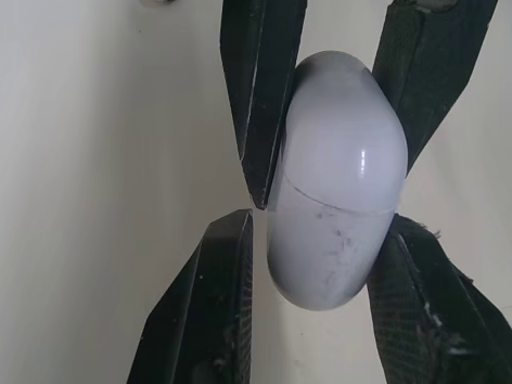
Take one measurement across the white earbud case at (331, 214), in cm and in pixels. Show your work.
Actual span ~ 4.8 cm
Opposite edges: (311, 309), (363, 64)
Apparent span = sqrt((363 - 311)**2 + (309 - 64)**2) = 250 px
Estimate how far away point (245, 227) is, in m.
0.080
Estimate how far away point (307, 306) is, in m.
0.078
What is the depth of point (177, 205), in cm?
16.3
